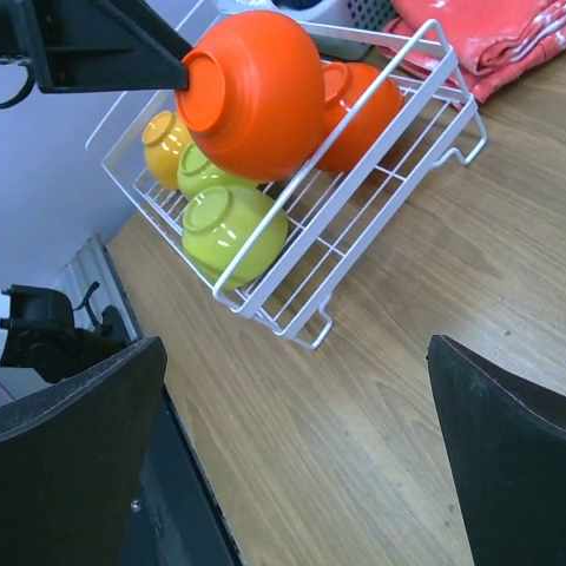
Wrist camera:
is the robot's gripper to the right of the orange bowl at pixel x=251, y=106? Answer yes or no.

yes

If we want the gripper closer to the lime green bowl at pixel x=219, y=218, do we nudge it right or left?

left

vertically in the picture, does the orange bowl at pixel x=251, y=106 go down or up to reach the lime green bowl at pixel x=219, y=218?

down

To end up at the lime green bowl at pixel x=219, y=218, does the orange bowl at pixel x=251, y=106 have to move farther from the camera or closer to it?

farther

